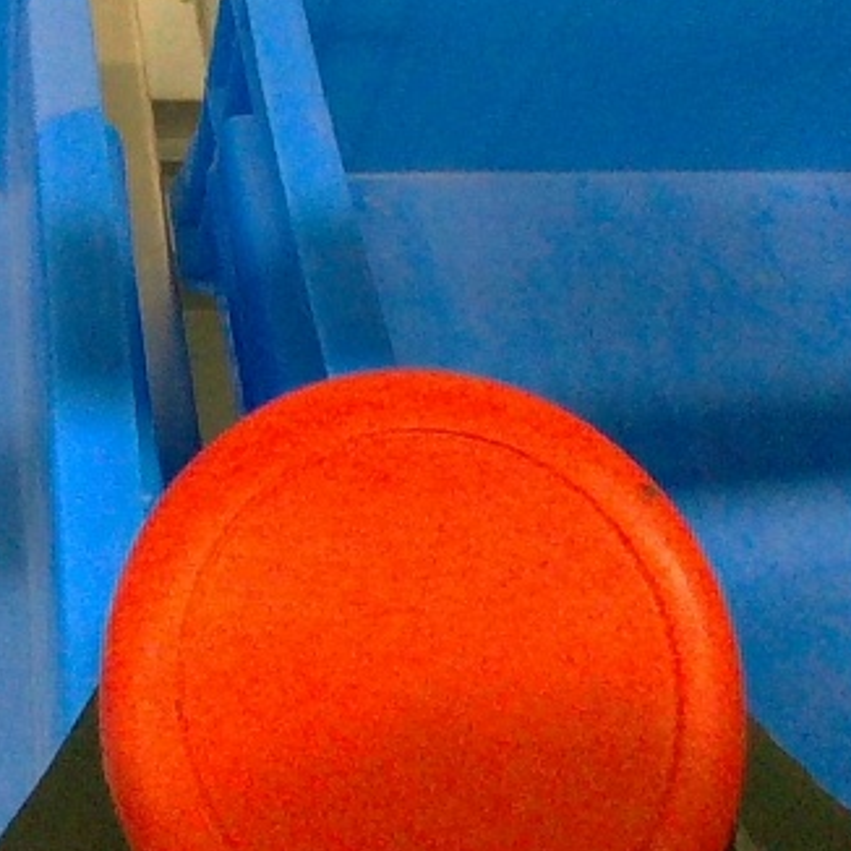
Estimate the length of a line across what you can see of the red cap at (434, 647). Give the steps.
Actual size ≈ 3.8 cm
Edges: (105, 647), (737, 647)
Apparent size = 737 − 105 = 632 px
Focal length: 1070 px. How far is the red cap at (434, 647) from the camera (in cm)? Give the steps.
Distance = focal length × actual size ÷ apparent size = 1070 × 3.8 ÷ 632 = 6.4 cm
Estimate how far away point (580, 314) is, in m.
0.442
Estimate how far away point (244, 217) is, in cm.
26.1
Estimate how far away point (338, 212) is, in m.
0.234
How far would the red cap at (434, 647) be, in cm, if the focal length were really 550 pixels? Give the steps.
Distance = focal length × actual size ÷ apparent size = 550 × 3.8 ÷ 632 = 3.3 cm
